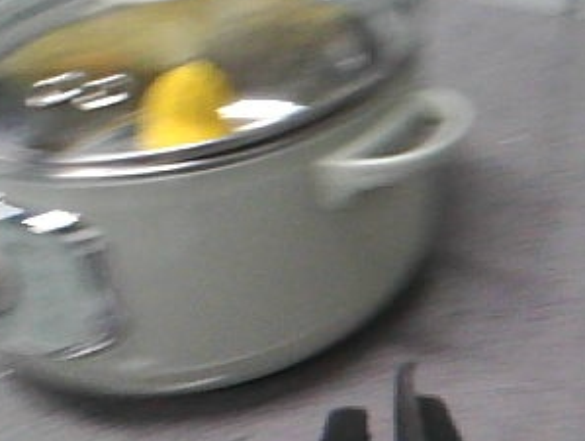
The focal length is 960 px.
Prompt: Find the real distance, not the image one, between the spot at pixel (462, 218) and the spot at pixel (492, 149).
A. 8 cm
B. 4 cm
Response: A

Prompt: The spot at pixel (523, 87) and the spot at pixel (521, 414): distance?
A. 45 cm
B. 31 cm
Response: B

Prompt: Kindly provide the distance between the spot at pixel (137, 169) and the spot at pixel (229, 112).
A. 5 cm
B. 9 cm
C. 15 cm
Response: A

Prompt: depth from camera for the spot at pixel (492, 149)
A. 112 cm
B. 61 cm
Response: B

Prompt: Tell me how far into the scene the spot at pixel (521, 414) sits, measured from the camera.
A. 43 cm
B. 26 cm
Response: A

Prompt: The spot at pixel (229, 112) or the spot at pixel (462, 218), which one's closer?
A. the spot at pixel (229, 112)
B. the spot at pixel (462, 218)
Response: A

Prompt: Who's farther from the camera here, the spot at pixel (523, 87) or the spot at pixel (87, 161)?
A. the spot at pixel (87, 161)
B. the spot at pixel (523, 87)
Response: B

